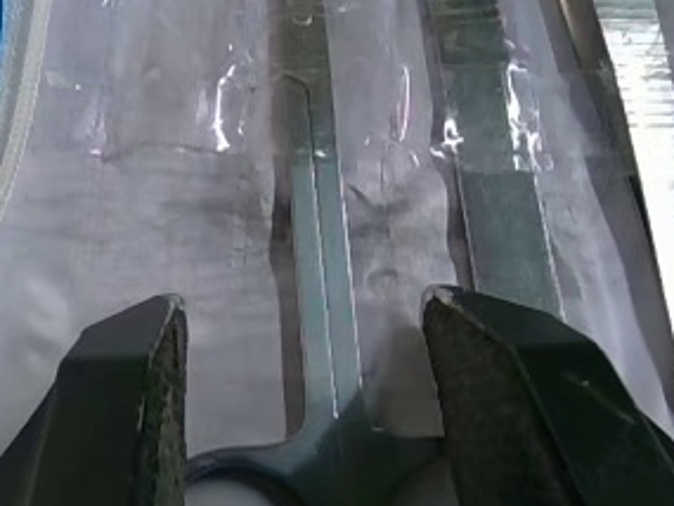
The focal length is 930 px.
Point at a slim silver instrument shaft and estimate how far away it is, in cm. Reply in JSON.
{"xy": [497, 204], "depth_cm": 11.5}
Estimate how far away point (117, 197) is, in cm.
11.9
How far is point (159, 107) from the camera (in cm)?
12.4
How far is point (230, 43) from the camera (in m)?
0.128
